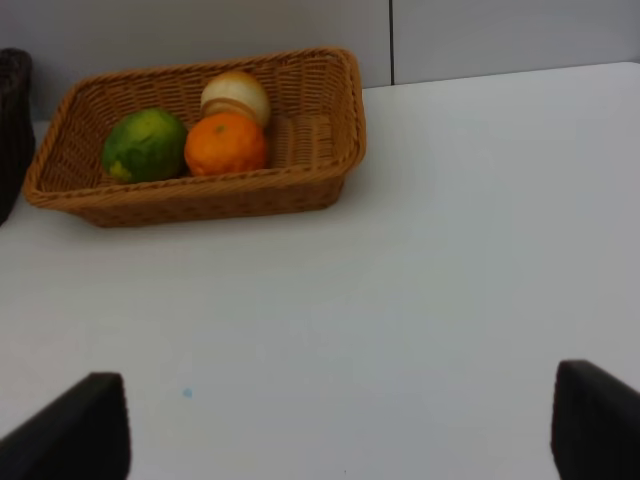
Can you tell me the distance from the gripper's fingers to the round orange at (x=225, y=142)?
17.2 in

